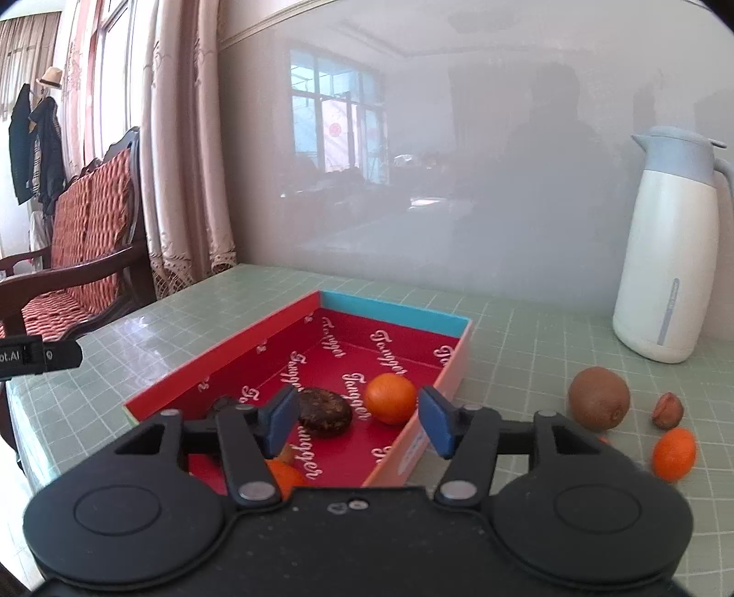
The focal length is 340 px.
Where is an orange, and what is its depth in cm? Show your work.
Pixel: (390, 397)
Edges: (382, 422), (398, 374)
Size in the image = sqrt((398 - 382)^2 + (422 - 374)^2) = 51 px
True size ≈ 3.7 cm
Depth = focal length * true size / size in the image = 340 * 3.7 / 51 = 24.7 cm
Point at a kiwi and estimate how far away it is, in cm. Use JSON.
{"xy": [599, 400], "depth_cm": 20.0}
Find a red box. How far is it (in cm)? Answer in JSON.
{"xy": [220, 368], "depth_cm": 25.6}
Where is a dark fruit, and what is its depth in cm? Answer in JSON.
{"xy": [326, 411], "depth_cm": 23.1}
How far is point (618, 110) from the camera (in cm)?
29.1
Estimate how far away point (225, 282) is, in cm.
57.2
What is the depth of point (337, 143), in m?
0.527
